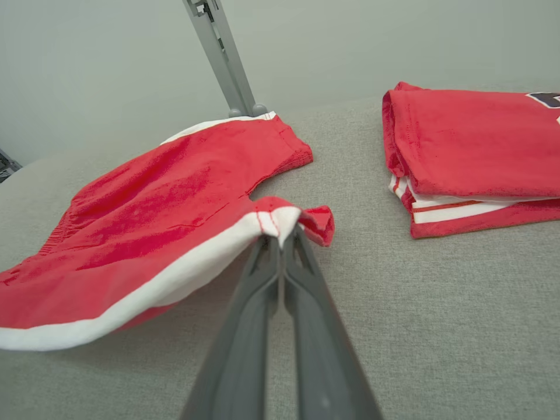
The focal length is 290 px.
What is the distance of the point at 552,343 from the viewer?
0.582 feet

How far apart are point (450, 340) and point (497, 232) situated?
0.321 feet

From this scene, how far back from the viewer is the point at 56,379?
25.1 cm

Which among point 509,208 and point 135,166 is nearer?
point 509,208

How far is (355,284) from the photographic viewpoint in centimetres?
23.1

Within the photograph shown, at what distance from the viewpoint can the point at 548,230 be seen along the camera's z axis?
22.1 centimetres

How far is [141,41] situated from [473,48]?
75.9 centimetres

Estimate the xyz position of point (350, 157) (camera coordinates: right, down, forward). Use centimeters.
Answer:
(8.0, -5.9, 32.8)

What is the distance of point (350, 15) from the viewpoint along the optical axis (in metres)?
0.591

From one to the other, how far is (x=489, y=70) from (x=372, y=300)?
671 mm

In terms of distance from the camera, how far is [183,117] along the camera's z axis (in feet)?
2.786

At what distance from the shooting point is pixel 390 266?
233 millimetres

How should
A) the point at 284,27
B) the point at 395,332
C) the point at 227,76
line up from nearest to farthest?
1. the point at 395,332
2. the point at 284,27
3. the point at 227,76

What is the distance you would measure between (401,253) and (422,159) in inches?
3.44

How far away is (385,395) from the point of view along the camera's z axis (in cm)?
18.5

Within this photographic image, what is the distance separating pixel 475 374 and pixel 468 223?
0.110 meters

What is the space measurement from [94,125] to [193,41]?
0.493 meters

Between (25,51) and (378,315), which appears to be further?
(25,51)

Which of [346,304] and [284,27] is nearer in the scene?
[346,304]

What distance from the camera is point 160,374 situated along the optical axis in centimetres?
22.8

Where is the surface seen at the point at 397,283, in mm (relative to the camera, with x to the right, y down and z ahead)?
(90, 56, 224)

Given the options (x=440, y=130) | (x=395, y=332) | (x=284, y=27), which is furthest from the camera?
(x=284, y=27)

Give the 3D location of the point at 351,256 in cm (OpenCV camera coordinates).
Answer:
(6.1, 4.0, 24.6)
